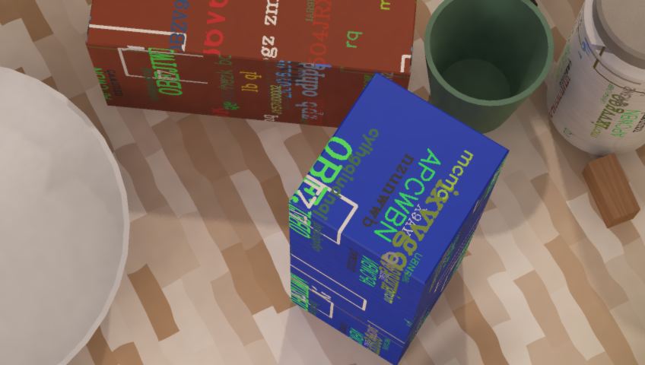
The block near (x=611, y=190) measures 2 centimetres across.
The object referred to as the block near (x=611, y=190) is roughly 4 centimetres long.
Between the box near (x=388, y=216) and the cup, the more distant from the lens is the cup.
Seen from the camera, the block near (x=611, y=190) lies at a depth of 83 centimetres.
